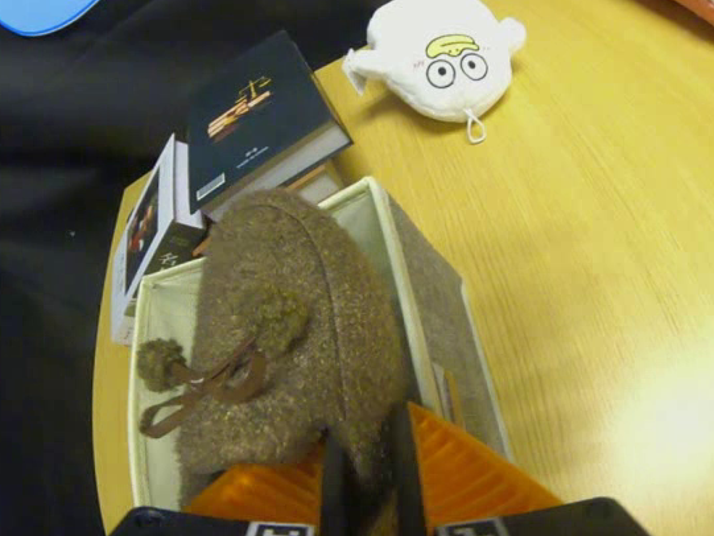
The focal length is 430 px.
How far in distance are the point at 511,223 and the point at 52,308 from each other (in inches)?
41.29

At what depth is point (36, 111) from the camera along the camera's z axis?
604 mm

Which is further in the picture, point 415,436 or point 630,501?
point 630,501

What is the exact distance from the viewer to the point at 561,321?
1.019 ft

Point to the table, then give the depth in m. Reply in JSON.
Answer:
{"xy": [704, 275], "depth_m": 0.260}

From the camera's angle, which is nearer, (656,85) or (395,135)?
(656,85)

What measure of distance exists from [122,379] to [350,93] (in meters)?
0.596

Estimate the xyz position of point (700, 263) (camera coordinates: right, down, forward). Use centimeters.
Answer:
(27.1, 0.2, 26.5)

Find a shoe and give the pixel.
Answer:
(294, 339)

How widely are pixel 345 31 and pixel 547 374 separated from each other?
26.95 inches

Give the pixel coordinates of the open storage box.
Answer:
(440,300)

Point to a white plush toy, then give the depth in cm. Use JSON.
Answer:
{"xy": [440, 56], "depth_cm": 36.5}

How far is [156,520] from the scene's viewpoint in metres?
0.070

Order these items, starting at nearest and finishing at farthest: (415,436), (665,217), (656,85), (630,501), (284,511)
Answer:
(284,511) < (415,436) < (630,501) < (665,217) < (656,85)

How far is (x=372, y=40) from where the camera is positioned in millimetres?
416

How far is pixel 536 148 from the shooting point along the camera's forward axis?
1.261ft

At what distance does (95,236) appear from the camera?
3.007 feet

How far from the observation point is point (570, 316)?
0.308 m

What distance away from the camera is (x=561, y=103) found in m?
0.389

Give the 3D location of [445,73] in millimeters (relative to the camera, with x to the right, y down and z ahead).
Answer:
(84, -213, 370)

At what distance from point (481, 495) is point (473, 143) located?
0.403 meters
